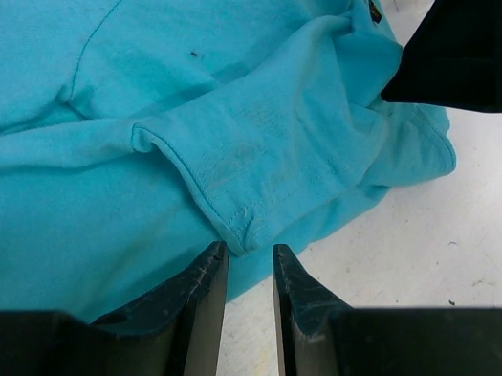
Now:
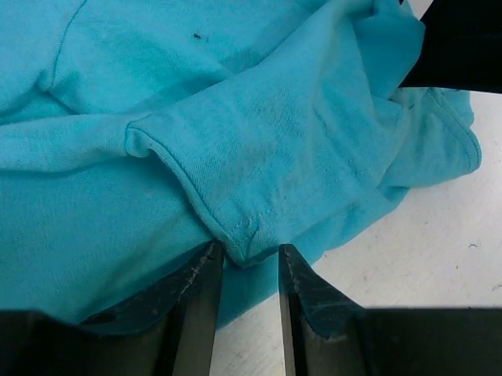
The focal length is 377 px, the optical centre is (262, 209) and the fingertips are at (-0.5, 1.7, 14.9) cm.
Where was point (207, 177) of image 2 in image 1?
[203, 171]
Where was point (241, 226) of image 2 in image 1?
[237, 217]
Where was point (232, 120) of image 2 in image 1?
[223, 121]
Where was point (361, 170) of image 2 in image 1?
[341, 169]
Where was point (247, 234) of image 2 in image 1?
[243, 224]
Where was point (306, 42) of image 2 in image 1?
[288, 56]
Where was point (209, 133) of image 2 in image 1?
[203, 132]
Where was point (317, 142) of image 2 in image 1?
[300, 142]
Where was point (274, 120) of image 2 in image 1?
[261, 122]
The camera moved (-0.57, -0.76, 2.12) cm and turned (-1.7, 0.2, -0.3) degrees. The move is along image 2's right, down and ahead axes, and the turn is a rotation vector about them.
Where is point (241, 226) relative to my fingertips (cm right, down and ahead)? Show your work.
Match in image 1: (237, 217)
Lens distortion: small
Without the rotation = (237, 217) rotated by (1.7, -0.2, 0.3) degrees = (236, 206)
Disparity in y = 206 - 226 = -20 px
Pixels from centre = 206 - 209 = -3 px
Depth = (focal length * move down - pixels from centre * move ahead) / disparity = (377 * (-0.76) - (-3) * 2.12) / (-20) = (-286.52 - (-6.36)) / (-20) = -280.16 / (-20) = 14.0 cm
Right of the camera = (x - centre x) * depth / focal length = (241 - 262) * 14.0 / 377 = -0.8 cm
Down from the camera = (y - centre y) * depth / focal length = (226 - 209) * 14.0 / 377 = 0.6 cm
Offset = (right, down, depth) - fingertips = (-0.8, 0.6, 14.0) - (-0.5, 1.7, 14.9) = (-0.3, -1.1, -0.9) cm
Between the fingers? maybe
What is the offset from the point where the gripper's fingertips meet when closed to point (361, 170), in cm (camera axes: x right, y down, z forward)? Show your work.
Match in image 1: (341, 169)
Lens distortion: small
Without the rotation = (341, 169) rotated by (1.7, -0.2, 0.3) degrees = (340, 158)
Disparity in x = 340 - 361 = -21 px
Pixels from centre = 340 - 262 = 78 px
Depth = (focal length * move right - pixels from centre * move ahead) / disparity = (377 * (-0.57) - 78 * 2.12) / (-21) = (-214.89 - 165.36) / (-21) = -380.25 / (-21) = 18.1 cm
Right of the camera = (x - centre x) * depth / focal length = (361 - 262) * 18.1 / 377 = 4.8 cm
Down from the camera = (y - centre y) * depth / focal length = (170 - 209) * 18.1 / 377 = -1.9 cm
Offset = (right, down, depth) - fingertips = (4.8, -1.9, 18.1) - (-0.5, 1.7, 14.9) = (5.3, -3.6, 3.2) cm
Between the fingers? no
